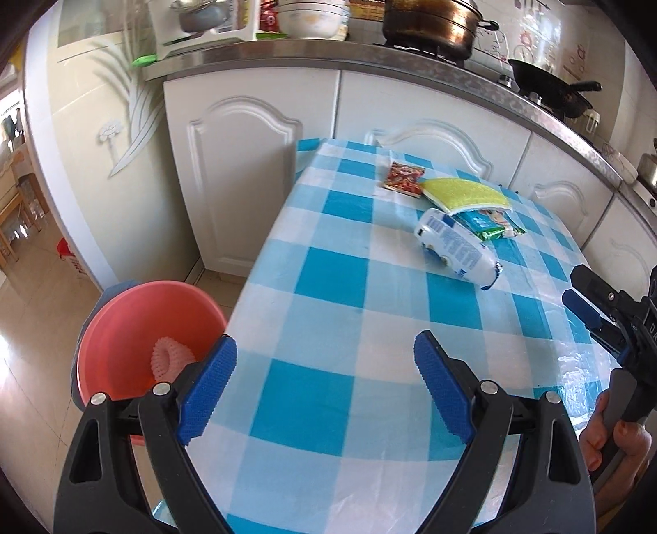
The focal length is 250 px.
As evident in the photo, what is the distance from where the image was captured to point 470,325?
189 millimetres

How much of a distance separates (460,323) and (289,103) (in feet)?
1.508

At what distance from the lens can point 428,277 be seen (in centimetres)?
22.3

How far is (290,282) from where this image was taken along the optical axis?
202 millimetres

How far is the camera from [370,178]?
1.130ft

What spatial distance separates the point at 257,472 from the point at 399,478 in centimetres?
8.5

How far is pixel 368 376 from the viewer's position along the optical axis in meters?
0.156

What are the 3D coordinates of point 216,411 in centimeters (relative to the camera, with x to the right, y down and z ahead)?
(-6.7, 8.8, 12.7)

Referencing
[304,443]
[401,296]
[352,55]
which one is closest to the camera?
[304,443]

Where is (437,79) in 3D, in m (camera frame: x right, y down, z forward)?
(0.194, -0.322, 0.308)

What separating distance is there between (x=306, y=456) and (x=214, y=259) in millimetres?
762

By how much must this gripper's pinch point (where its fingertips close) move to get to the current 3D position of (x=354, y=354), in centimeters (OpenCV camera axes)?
(2.1, 2.5, 3.5)

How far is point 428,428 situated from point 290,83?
528 mm

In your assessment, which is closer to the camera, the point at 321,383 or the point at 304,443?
the point at 304,443

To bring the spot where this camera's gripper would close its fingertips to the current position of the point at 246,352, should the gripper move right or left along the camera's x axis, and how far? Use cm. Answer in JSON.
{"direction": "left", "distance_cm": 5.3}

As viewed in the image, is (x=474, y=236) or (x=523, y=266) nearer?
(x=474, y=236)

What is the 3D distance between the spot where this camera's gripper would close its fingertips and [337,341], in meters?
0.045

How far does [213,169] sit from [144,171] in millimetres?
212

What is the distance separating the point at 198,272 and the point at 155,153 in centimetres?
49.5

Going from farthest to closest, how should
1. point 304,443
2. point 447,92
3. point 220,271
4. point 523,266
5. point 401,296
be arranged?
1. point 220,271
2. point 447,92
3. point 523,266
4. point 401,296
5. point 304,443

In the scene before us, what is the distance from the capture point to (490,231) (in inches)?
10.55

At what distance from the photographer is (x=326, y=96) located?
38.7 cm

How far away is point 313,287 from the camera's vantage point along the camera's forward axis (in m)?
0.201

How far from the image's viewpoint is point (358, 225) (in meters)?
0.262

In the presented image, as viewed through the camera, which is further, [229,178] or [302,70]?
[229,178]

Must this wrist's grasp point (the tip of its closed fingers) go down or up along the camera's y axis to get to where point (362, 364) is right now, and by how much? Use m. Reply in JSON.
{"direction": "down", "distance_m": 0.031}

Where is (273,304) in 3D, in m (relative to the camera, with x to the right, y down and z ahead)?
(-0.038, 0.027, 0.186)
